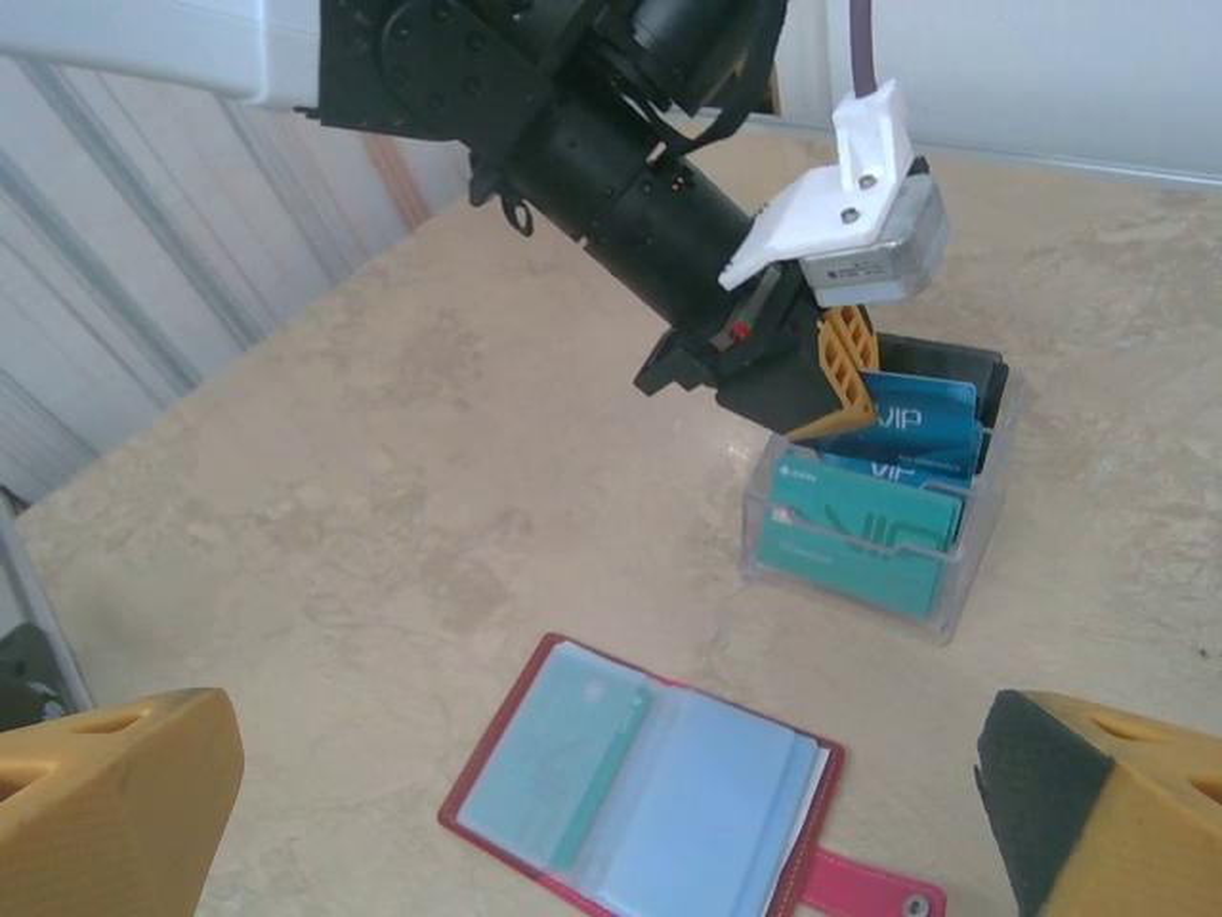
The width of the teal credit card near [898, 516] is 5.8 cm.
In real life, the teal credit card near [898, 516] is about 8.3 cm long.
